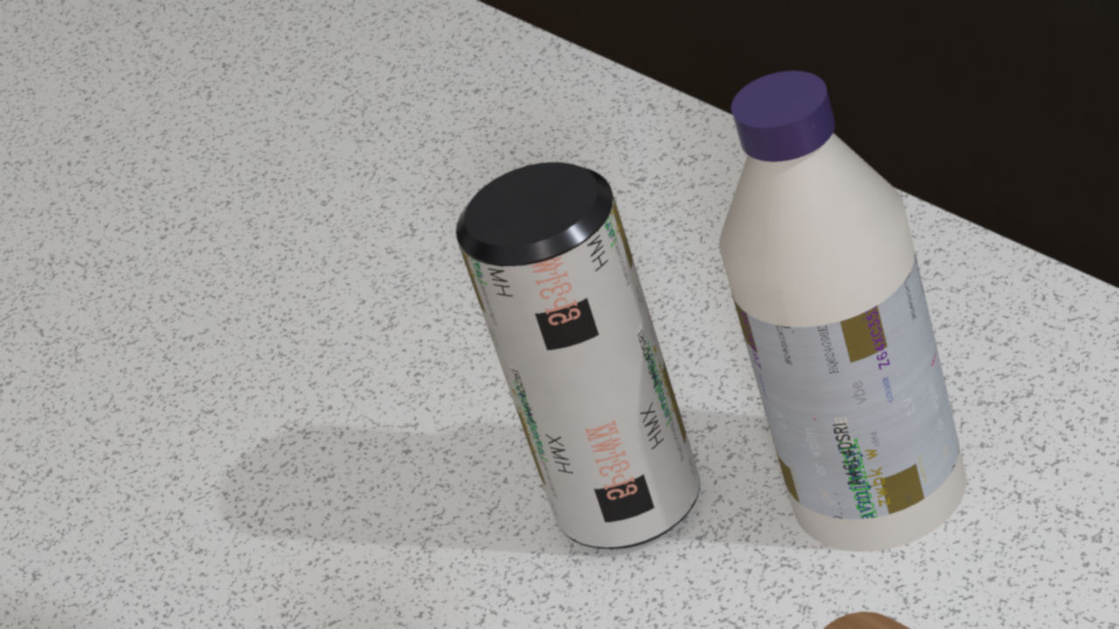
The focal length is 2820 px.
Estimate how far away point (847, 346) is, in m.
0.890
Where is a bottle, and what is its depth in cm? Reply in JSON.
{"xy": [837, 327], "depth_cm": 88.5}
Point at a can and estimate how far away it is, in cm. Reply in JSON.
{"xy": [580, 353], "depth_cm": 91.9}
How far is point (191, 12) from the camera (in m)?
1.361
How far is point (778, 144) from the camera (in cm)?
86.2
